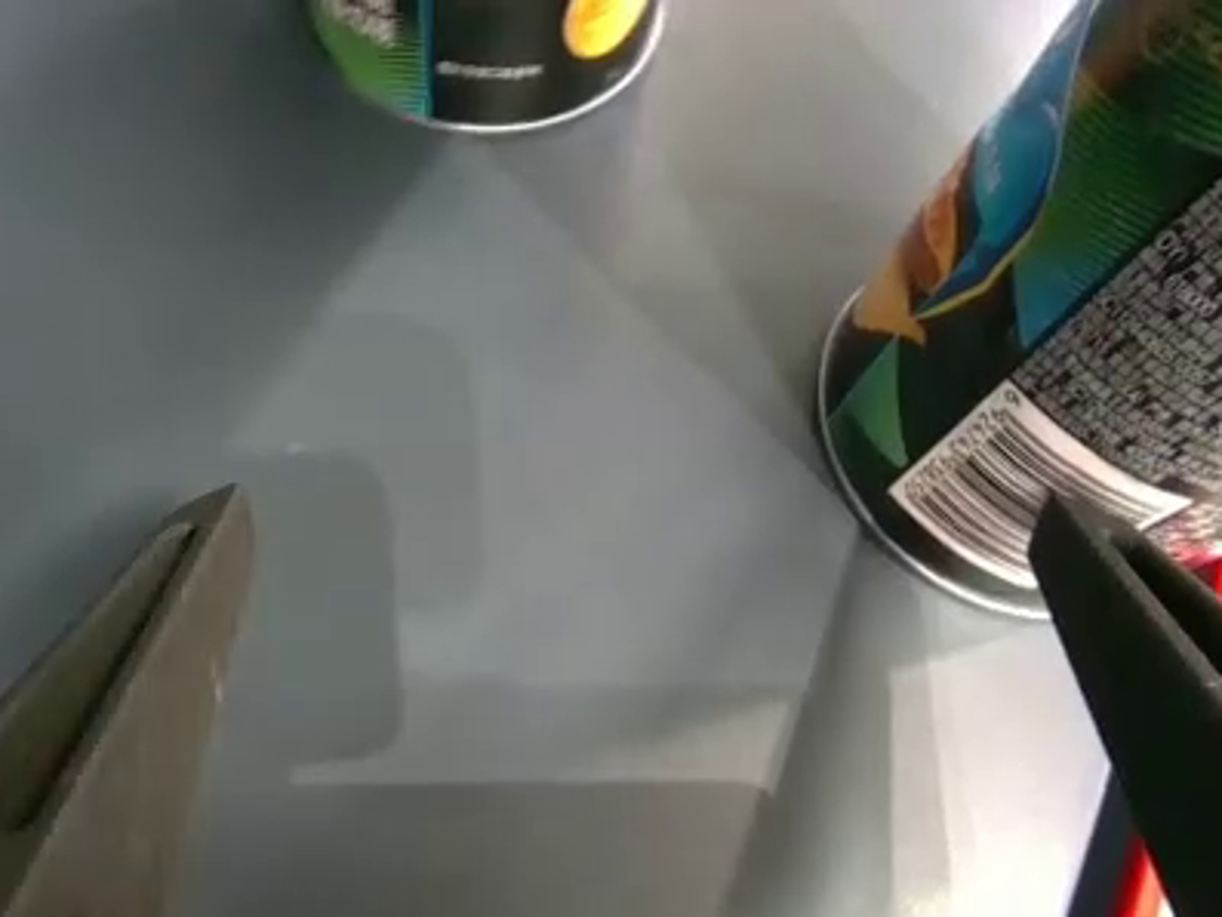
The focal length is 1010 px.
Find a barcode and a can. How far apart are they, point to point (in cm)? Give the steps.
Barcode: pixel (1011, 456), depth ~ 12.3 cm
Can: pixel (490, 66), depth ~ 15.7 cm
Gap in the image plane ~ 9.3 cm
Depth gap = 15.7 - 12.3 = 3.4 cm
Total distance = sqrt(gap in the image plane**2 + depth gap**2) = sqrt(9.3**2 + 3.4**2) = 9.9 cm
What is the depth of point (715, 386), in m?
0.162
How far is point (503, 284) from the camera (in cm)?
16.5
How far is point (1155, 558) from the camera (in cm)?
11.3
